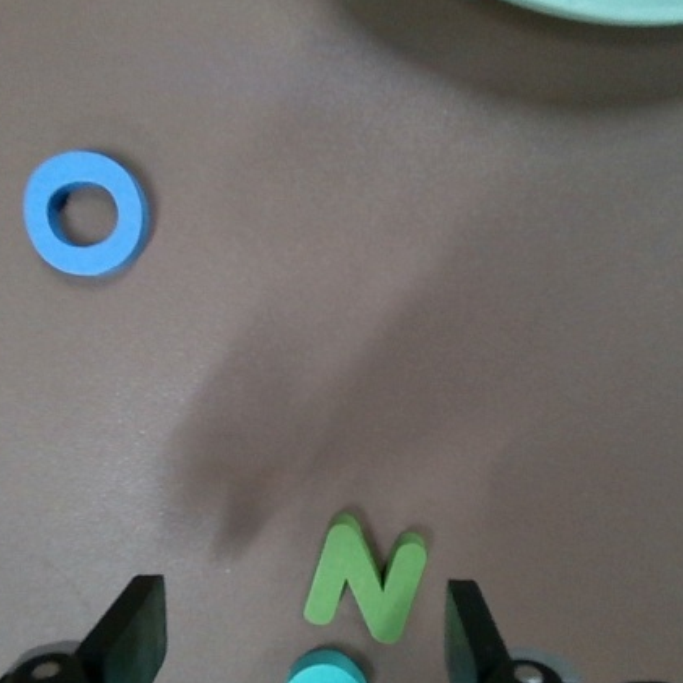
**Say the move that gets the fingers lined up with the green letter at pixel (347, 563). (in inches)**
0.4 inches right and 0.3 inches up

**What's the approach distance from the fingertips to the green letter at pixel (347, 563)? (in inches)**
0.7 inches

